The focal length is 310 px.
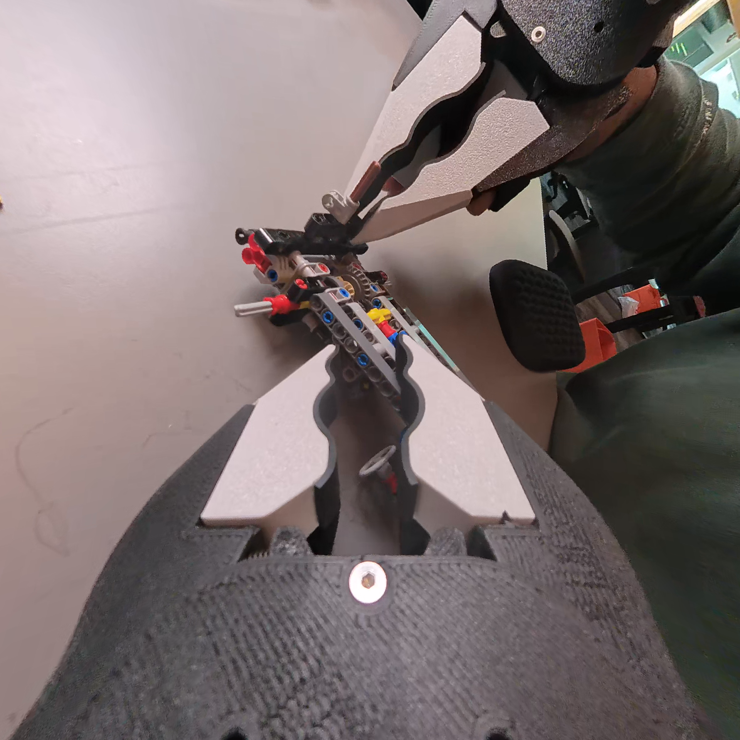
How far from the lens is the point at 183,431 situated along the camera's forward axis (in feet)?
0.428

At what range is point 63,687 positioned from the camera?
0.139 feet

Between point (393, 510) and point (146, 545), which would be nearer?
point (146, 545)

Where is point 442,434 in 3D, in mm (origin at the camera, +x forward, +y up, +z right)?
(83, -17, 20)

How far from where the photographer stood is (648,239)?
0.961ft

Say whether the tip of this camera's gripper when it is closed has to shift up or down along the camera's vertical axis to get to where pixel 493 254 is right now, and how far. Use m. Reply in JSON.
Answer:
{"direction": "up", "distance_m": 0.117}

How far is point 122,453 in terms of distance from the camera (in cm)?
11.7

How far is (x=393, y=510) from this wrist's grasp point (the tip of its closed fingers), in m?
0.102

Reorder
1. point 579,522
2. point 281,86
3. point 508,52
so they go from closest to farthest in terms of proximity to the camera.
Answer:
point 579,522 < point 508,52 < point 281,86

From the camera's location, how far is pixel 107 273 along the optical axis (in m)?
0.130

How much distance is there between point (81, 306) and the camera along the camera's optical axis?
0.399ft

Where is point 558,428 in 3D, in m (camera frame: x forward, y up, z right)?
(0.319, -0.060, 0.194)

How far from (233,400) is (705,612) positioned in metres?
0.312

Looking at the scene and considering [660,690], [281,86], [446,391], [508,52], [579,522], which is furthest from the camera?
[281,86]

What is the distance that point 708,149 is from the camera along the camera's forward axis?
228mm

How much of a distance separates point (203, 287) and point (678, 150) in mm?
332

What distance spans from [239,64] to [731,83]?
6497 mm

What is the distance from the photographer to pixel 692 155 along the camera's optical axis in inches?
8.92

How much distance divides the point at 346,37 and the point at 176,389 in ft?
1.191

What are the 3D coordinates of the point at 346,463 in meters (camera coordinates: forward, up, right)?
(0.172, -0.052, -0.013)

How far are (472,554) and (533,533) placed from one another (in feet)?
0.043

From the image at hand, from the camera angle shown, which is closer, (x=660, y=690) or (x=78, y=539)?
(x=660, y=690)

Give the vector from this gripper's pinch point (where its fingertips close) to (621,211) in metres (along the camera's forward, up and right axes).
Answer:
(0.122, 0.126, 0.222)

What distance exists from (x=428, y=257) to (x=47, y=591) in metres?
0.288

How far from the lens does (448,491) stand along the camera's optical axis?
0.069 metres

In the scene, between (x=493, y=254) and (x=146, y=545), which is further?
(x=493, y=254)

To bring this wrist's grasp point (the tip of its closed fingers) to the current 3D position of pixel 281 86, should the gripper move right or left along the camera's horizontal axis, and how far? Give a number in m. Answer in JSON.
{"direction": "left", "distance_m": 0.063}
